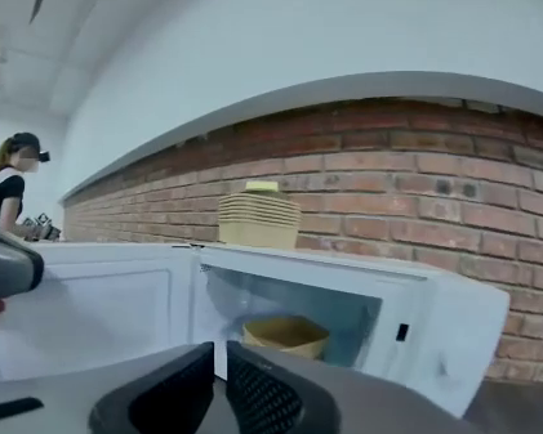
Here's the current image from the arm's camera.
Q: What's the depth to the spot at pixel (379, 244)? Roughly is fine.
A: Looks like 47 centimeters.
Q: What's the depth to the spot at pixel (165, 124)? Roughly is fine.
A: Looks like 68 centimeters.
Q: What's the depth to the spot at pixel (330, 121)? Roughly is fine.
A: Looks like 55 centimeters.
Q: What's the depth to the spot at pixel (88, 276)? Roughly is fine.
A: Looks like 16 centimeters.
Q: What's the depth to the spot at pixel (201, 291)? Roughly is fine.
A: Looks like 31 centimeters.
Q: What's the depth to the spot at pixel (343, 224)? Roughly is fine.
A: Looks like 51 centimeters.
